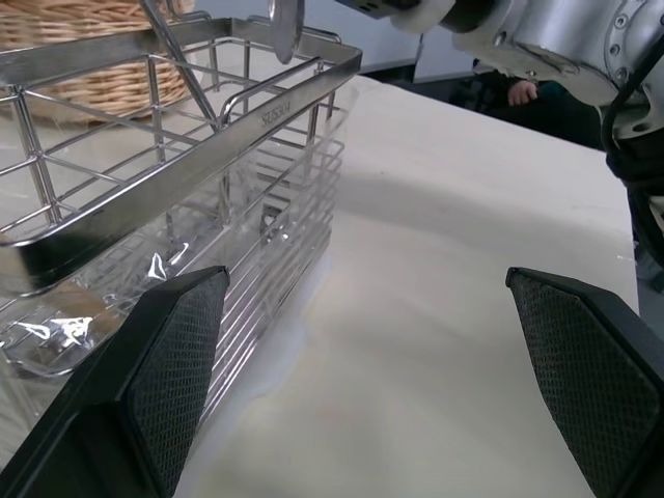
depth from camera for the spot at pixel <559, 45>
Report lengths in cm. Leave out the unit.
20.1

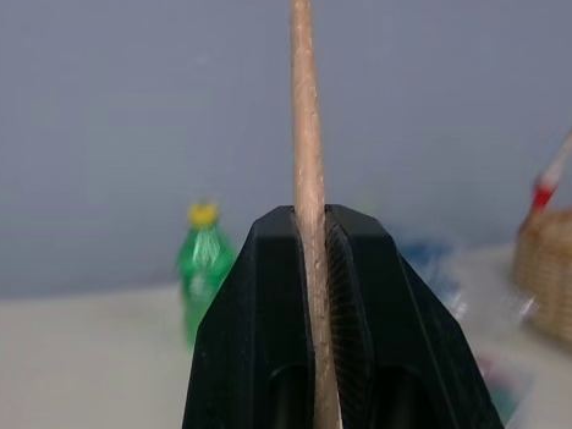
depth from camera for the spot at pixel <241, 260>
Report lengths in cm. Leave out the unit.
7.4

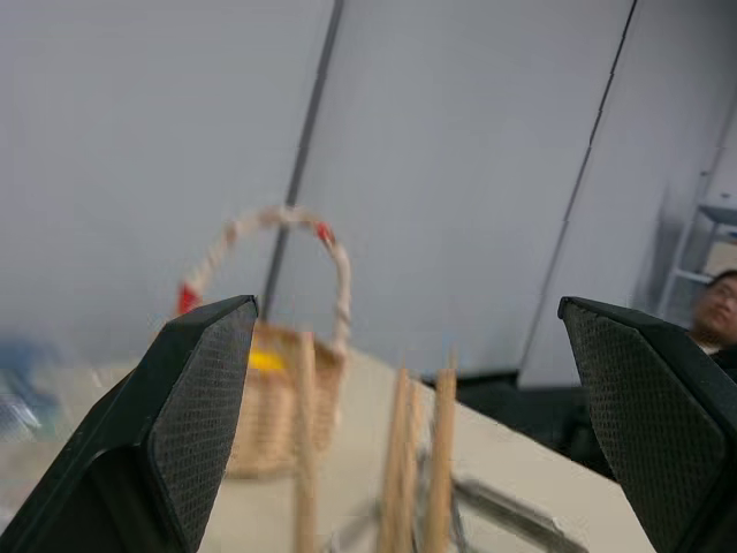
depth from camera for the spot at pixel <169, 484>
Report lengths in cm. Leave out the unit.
6.2

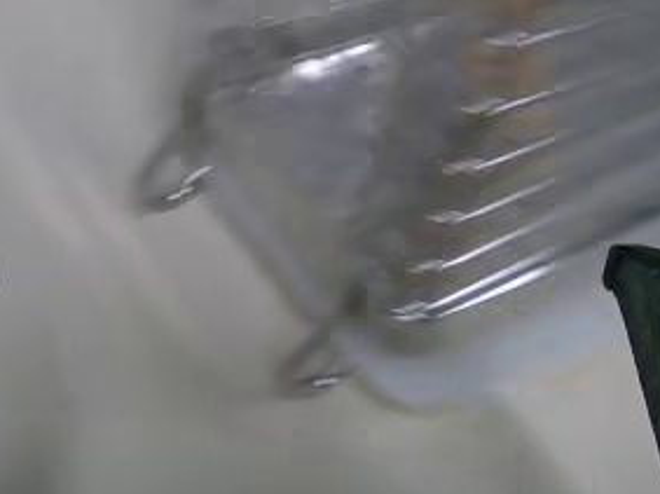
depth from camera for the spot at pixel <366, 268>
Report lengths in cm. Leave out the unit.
15.3

